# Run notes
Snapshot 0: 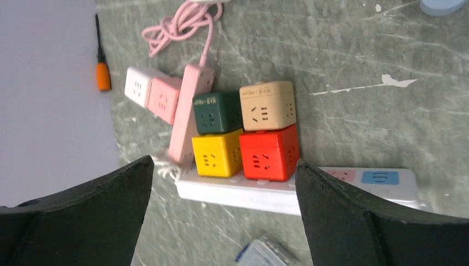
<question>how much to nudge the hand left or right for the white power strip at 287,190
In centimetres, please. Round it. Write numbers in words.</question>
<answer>Seven centimetres to the right</answer>
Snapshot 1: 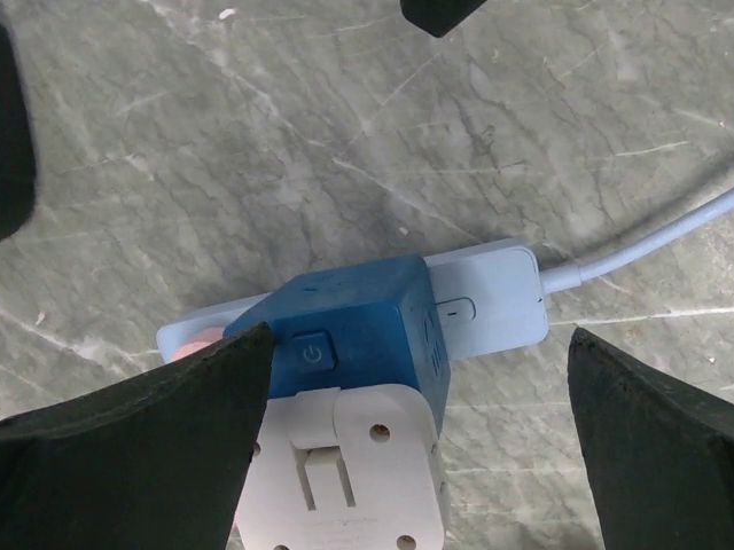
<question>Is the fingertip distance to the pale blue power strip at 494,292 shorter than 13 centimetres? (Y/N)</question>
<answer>Y</answer>
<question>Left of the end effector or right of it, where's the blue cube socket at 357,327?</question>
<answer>Left</answer>
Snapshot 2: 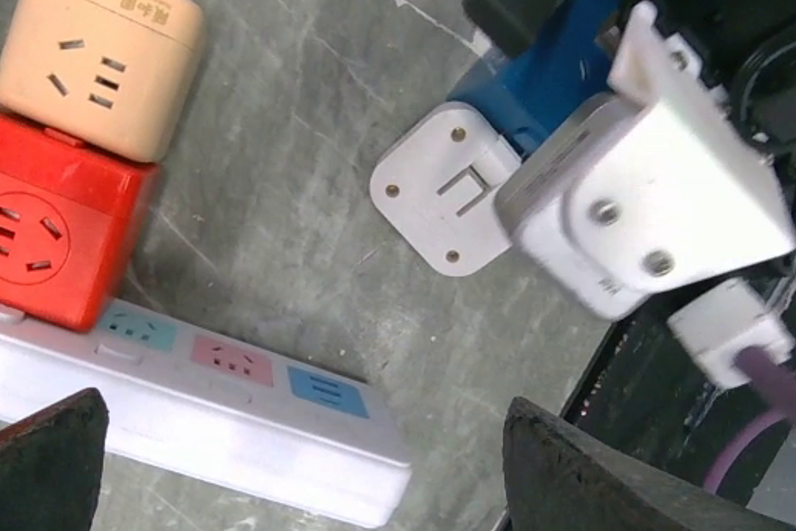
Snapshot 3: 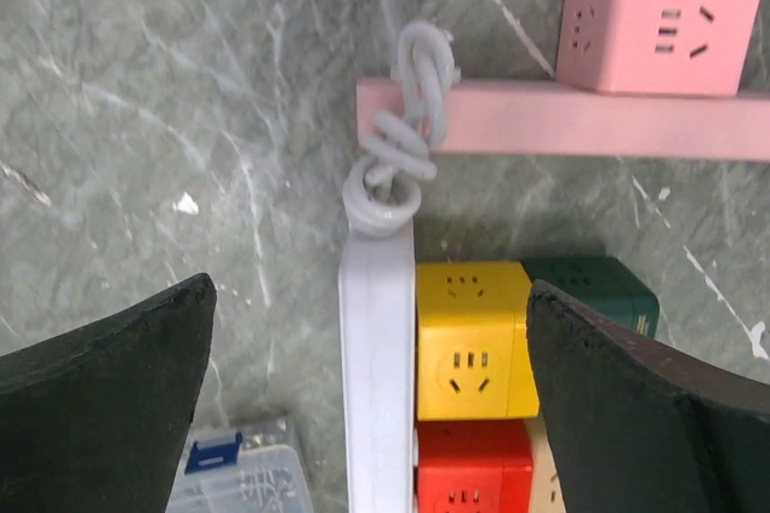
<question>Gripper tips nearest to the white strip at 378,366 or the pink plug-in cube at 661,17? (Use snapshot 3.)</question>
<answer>The white strip</answer>
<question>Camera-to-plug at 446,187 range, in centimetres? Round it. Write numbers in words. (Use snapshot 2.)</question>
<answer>Twenty-eight centimetres</answer>
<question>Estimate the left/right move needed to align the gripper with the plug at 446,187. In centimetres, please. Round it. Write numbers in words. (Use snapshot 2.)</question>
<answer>Five centimetres to the right</answer>
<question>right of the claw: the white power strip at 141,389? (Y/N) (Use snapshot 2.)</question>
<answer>N</answer>
